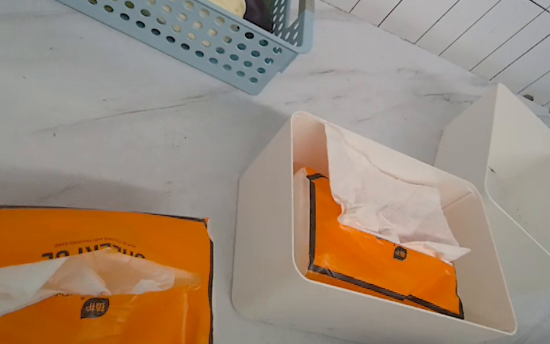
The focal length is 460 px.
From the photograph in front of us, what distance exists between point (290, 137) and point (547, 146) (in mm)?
429

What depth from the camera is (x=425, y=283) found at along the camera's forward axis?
0.37 m

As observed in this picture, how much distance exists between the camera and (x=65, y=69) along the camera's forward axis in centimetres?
36.7

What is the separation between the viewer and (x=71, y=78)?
1.204ft

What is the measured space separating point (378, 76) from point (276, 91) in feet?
0.63

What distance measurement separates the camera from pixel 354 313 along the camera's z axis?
0.34m

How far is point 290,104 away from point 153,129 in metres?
0.17

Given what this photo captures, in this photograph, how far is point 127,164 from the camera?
363 mm

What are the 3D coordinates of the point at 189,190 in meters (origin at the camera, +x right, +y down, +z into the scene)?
(-0.071, 0.013, 0.386)

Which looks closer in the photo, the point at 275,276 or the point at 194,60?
the point at 275,276

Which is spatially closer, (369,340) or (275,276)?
(275,276)

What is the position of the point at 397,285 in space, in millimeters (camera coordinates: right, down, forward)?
(88, 75, 354)

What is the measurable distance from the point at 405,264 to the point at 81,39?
319mm

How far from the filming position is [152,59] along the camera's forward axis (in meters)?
0.42

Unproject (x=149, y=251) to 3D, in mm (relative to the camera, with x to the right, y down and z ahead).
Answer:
(-69, 40, 257)

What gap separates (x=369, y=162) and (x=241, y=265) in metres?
0.13

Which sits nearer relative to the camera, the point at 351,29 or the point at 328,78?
the point at 328,78

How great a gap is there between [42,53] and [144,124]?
0.10 m

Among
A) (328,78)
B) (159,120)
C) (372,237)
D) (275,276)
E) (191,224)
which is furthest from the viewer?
(328,78)

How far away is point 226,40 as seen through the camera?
0.41 metres

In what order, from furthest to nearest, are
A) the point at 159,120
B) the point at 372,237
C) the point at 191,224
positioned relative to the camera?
the point at 159,120
the point at 372,237
the point at 191,224

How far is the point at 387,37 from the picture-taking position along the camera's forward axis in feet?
2.24

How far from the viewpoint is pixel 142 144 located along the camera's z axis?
1.243 feet
